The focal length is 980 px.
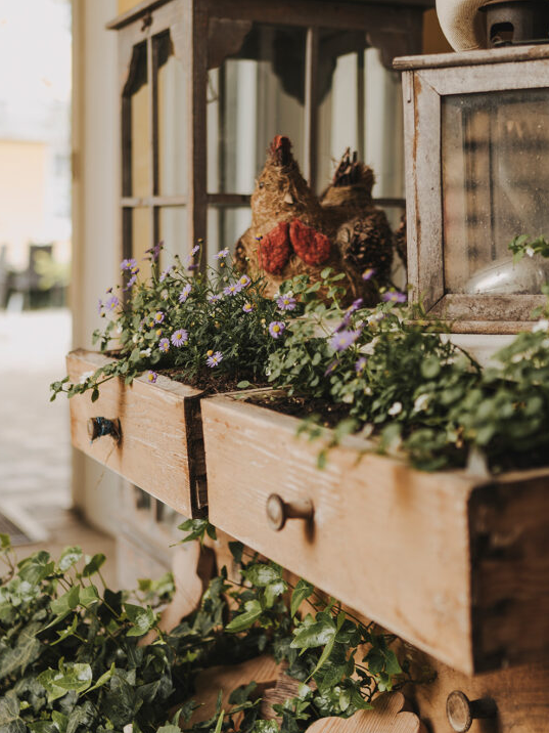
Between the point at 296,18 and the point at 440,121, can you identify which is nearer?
the point at 440,121

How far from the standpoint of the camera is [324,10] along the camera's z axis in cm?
167

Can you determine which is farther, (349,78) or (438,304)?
(349,78)

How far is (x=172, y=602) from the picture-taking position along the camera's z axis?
1.57 m

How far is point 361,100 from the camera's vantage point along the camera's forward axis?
2073mm

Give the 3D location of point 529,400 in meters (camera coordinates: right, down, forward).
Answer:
(0.19, 0.03, 0.73)

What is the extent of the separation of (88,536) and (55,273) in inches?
347

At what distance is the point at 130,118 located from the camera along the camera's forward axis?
200cm

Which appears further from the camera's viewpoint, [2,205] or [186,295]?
[2,205]

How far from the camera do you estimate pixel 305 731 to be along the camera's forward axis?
1185mm

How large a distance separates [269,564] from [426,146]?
1.93ft

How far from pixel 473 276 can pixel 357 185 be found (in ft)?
1.53

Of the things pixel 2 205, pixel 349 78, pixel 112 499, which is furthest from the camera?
pixel 2 205

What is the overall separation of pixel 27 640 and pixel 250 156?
146 centimetres

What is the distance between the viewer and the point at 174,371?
120cm

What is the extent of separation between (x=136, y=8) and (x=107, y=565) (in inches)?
66.0

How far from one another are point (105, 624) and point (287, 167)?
28.5 inches

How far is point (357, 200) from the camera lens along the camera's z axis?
4.97 ft

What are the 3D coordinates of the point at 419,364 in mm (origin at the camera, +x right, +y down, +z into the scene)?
(126, -1, 858)

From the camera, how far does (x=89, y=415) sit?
52.1 inches

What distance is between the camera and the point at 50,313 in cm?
1189

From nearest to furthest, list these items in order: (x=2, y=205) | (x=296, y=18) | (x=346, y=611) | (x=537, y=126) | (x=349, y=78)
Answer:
(x=537, y=126) < (x=346, y=611) < (x=296, y=18) < (x=349, y=78) < (x=2, y=205)

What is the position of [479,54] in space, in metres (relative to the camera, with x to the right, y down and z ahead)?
(0.22, -0.33, 1.04)
